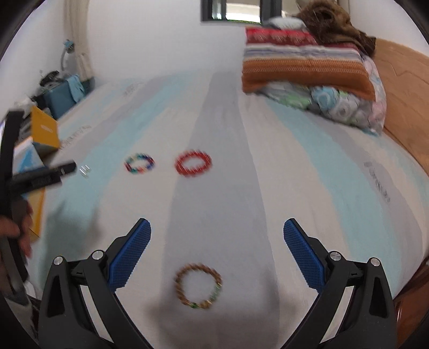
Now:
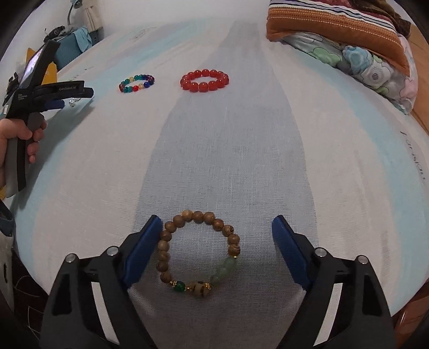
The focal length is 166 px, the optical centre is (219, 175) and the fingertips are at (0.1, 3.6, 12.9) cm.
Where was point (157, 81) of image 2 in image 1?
[156, 164]
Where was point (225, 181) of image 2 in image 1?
[214, 245]
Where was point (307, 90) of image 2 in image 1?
[274, 156]
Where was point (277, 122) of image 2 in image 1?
[248, 198]
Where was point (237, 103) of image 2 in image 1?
[219, 184]
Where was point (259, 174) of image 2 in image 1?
[235, 237]
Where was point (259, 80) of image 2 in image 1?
[234, 156]
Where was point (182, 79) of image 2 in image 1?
[176, 163]
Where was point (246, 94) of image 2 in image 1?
[225, 174]
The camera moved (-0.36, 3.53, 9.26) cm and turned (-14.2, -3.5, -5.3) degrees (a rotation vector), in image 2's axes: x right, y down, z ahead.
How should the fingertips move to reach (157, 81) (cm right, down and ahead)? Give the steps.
Match in image 1: (156, 164)
Lens distortion: too large to triangulate
Depth ≈ 22.9 cm
Right of the camera ≈ -10.2 cm
Down from the camera ≈ -15.5 cm
From the fingertips = (right, down, depth) − fingertips = (-10.2, -15.5, 22.9) − (0.1, 3.6, 12.9) = (-10.3, -19.1, 10.0) cm
Between the fingers? no
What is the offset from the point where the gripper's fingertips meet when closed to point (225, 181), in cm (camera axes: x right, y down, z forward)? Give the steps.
Match in image 1: (214, 245)
Lens distortion: too large to triangulate
Depth ≈ 13.1 cm
Right of the camera = (x − centre x) × depth / focal length = (225 − 219) × 13.1 / 166 = 0.5 cm
Down from the camera = (y − centre y) × depth / focal length = (181 − 175) × 13.1 / 166 = 0.5 cm
From the fingertips = (right, down, depth) − fingertips = (0.5, 0.5, 13.1) − (0.1, 3.6, 12.9) = (0.4, -3.1, 0.2) cm
Between the fingers? no
